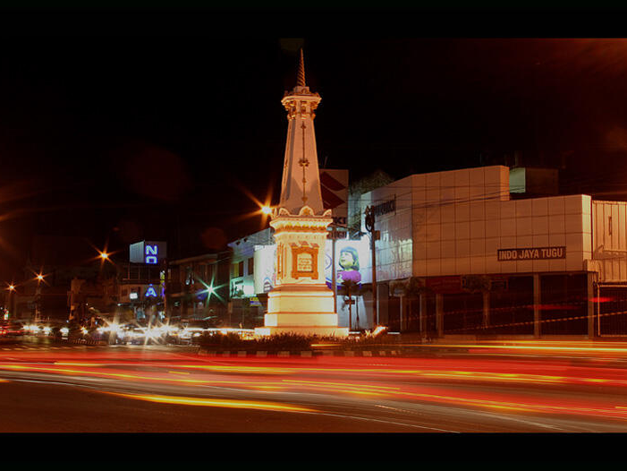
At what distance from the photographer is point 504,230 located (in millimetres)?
51172

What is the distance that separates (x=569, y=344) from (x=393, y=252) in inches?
1005

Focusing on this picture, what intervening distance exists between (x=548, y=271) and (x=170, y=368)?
33683mm

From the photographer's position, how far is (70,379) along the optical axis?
17719 millimetres

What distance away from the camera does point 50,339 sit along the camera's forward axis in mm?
49503

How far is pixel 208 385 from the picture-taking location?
622 inches

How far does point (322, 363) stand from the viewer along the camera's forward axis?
863 inches

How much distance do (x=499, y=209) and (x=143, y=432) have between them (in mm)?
44219

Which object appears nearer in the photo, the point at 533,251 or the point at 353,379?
the point at 353,379

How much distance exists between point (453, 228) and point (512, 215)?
4537mm

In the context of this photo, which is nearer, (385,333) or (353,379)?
(353,379)

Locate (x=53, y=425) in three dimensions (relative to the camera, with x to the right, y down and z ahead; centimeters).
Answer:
(-354, 259, 1064)

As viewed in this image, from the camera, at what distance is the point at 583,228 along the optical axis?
48.0 m

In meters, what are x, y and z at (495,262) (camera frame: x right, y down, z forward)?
(12.13, 1.81, 51.28)

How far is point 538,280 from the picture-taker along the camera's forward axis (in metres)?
49.4

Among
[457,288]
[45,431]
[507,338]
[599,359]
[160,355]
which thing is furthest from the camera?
[457,288]

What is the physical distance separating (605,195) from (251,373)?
42.4 meters

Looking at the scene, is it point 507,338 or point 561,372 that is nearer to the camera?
point 561,372

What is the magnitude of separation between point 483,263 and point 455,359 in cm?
2958

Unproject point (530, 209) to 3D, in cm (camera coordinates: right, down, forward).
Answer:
(1417, -166, 5023)

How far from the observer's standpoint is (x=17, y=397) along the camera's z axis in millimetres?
14176

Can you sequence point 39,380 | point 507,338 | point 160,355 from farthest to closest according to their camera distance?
point 507,338 → point 160,355 → point 39,380

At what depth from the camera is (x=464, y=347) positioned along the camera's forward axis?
30766 millimetres
